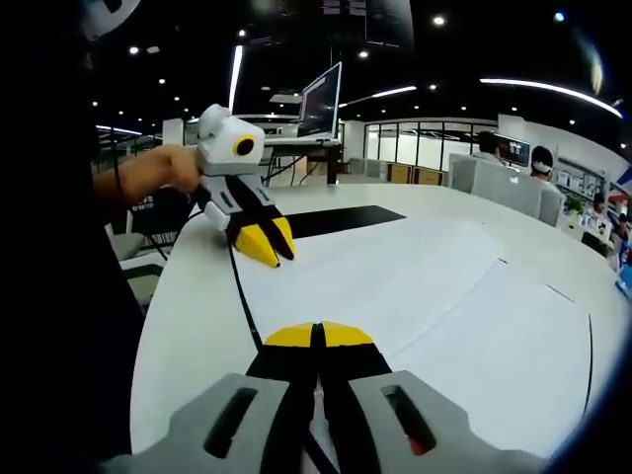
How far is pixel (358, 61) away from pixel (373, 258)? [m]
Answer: 4.18
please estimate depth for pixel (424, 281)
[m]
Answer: 0.18
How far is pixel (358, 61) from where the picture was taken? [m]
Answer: 2.80
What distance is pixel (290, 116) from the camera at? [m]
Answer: 5.29
